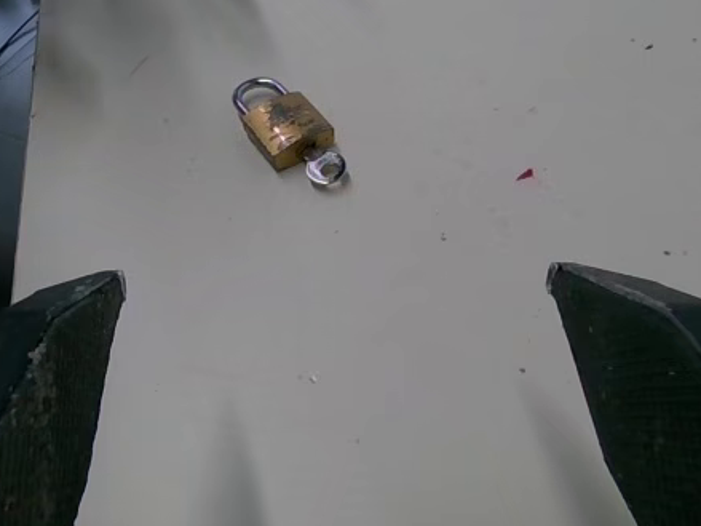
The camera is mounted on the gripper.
Does the brass padlock measure less than 50 millimeters from side to side?
Yes.
